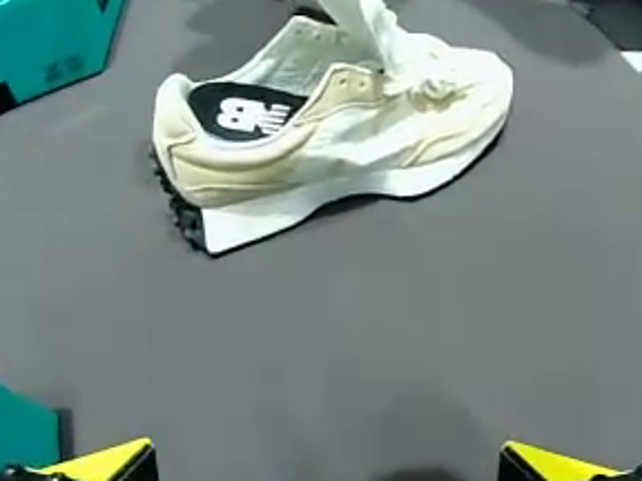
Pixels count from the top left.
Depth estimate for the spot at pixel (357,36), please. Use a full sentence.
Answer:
The camera sees the spot at pixel (357,36) at a depth of 0.304 m.
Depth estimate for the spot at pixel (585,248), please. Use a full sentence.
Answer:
The camera sees the spot at pixel (585,248) at a depth of 0.313 m.
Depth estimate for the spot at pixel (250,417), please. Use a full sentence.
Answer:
The camera sees the spot at pixel (250,417) at a depth of 0.269 m.
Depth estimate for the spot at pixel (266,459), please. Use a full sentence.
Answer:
The camera sees the spot at pixel (266,459) at a depth of 0.253 m.
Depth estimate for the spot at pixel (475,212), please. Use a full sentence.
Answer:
The camera sees the spot at pixel (475,212) at a depth of 0.338 m.
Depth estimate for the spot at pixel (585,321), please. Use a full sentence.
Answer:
The camera sees the spot at pixel (585,321) at a depth of 0.281 m.
